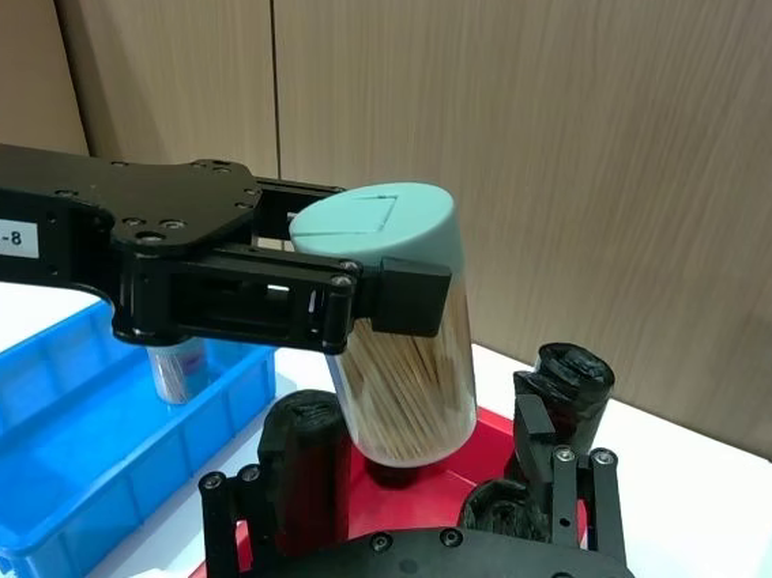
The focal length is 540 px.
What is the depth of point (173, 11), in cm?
64.1
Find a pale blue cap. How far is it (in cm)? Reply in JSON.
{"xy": [365, 225], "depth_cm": 15.1}
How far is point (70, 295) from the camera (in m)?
0.631
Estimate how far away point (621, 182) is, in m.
0.451
